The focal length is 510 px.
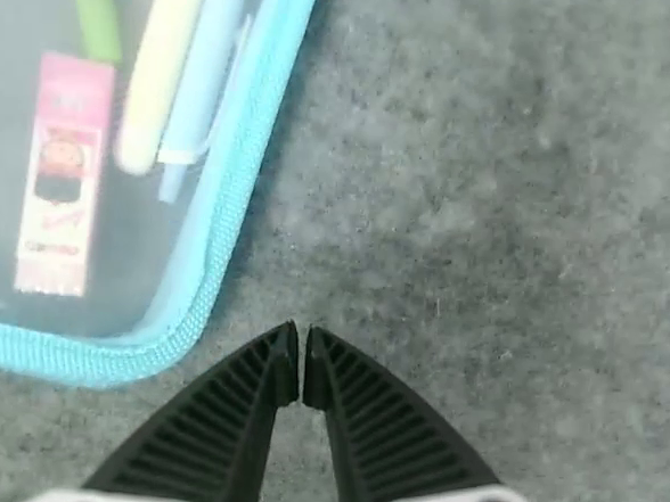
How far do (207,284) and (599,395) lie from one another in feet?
0.432

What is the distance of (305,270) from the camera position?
15.4cm

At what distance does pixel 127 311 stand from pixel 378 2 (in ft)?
0.389

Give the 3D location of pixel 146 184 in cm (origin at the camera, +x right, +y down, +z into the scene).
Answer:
(-5.4, -1.9, 14.8)

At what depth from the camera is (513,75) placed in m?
0.165

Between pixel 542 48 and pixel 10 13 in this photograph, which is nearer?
pixel 10 13

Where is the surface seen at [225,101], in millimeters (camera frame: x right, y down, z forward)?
(-31, -43, 149)

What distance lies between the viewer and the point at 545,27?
6.57 inches

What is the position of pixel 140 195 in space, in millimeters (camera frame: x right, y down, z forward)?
(-55, -16, 148)

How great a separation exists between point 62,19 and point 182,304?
3.40 inches

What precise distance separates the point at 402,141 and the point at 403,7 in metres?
0.041

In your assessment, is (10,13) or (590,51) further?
(590,51)

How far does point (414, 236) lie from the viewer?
0.159 metres

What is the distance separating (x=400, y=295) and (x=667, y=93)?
0.379 feet

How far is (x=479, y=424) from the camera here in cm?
16.2

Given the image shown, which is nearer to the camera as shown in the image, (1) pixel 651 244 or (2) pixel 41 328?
(2) pixel 41 328

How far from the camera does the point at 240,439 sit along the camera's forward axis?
3.53 inches

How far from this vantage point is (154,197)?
149 millimetres

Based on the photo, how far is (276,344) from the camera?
0.381 ft

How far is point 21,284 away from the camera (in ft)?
0.469

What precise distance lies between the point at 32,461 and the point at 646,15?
0.774 feet
